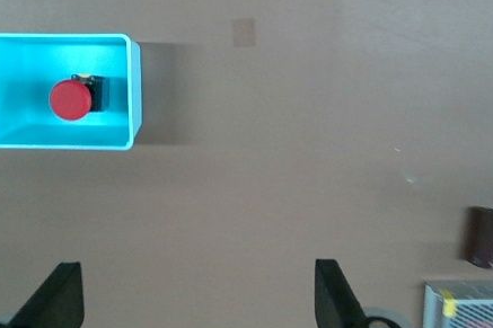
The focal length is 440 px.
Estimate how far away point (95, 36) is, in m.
0.401
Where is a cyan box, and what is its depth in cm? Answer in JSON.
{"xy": [23, 65], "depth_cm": 47.0}
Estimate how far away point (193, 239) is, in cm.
50.0
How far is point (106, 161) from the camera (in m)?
0.488
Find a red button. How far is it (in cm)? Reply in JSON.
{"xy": [70, 98], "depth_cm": 39.9}
